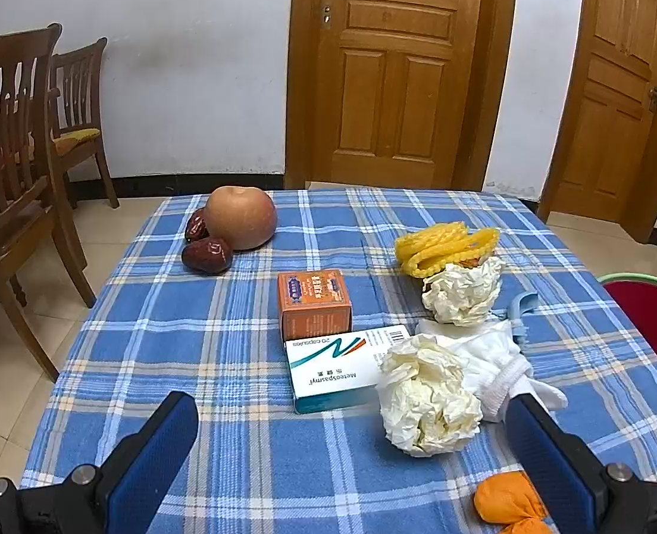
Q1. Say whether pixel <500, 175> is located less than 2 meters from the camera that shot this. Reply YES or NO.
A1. YES

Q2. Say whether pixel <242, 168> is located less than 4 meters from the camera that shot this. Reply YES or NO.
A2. YES

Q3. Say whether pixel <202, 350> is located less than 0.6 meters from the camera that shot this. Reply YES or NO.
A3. YES

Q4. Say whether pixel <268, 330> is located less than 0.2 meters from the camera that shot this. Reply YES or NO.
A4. NO

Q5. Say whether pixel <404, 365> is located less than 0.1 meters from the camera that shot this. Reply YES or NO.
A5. NO

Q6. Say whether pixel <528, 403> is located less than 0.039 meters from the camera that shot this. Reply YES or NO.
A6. NO

